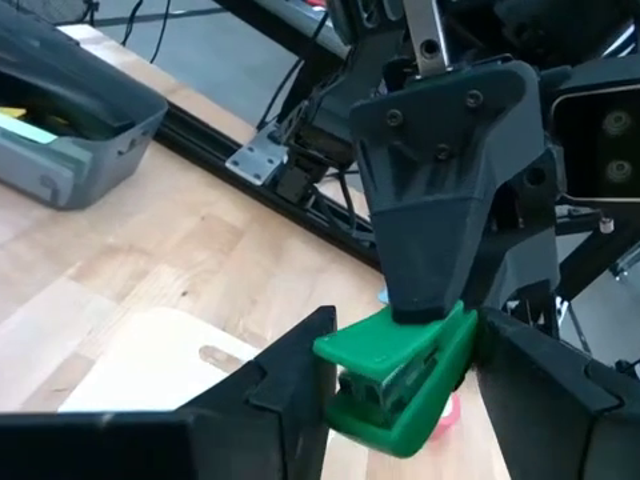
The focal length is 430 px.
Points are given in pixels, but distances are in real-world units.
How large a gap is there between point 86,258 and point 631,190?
384mm

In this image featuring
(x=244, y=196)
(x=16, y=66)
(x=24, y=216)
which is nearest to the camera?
(x=24, y=216)

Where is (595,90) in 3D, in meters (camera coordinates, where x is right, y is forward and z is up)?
(0.091, 0.135, 0.050)

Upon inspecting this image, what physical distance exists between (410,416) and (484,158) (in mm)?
68

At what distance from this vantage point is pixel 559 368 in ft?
0.221

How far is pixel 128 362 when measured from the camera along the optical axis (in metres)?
0.253

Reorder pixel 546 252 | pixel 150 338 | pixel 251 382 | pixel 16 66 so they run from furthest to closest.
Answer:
1. pixel 16 66
2. pixel 150 338
3. pixel 546 252
4. pixel 251 382

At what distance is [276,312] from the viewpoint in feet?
1.411

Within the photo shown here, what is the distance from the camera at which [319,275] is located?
507mm

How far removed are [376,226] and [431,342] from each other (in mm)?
32

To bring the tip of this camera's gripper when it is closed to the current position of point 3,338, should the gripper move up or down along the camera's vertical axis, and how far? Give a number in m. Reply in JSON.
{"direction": "down", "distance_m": 0.044}

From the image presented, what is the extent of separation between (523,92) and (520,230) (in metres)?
0.047

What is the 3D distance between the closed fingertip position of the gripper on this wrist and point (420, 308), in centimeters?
2.2

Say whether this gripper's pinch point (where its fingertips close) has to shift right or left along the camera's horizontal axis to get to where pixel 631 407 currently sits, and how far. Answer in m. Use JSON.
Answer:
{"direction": "right", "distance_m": 0.022}

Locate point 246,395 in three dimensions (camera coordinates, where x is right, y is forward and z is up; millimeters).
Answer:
(-11, 64, -23)

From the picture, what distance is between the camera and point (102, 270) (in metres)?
0.374

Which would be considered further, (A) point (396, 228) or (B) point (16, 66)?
(B) point (16, 66)

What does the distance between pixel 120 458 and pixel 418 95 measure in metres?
0.112

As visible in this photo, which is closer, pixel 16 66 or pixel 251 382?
pixel 251 382

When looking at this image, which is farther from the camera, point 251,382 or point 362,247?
point 362,247

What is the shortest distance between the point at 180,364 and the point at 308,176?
31.5 centimetres

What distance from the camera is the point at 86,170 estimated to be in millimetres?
383

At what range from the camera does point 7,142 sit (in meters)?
0.368

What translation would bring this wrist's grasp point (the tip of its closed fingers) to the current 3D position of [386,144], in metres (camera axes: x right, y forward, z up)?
(-0.001, 0.021, 0.049)

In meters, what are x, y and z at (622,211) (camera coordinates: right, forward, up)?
(0.109, 0.146, 0.010)

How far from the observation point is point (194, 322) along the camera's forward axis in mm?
274

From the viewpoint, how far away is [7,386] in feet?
0.917
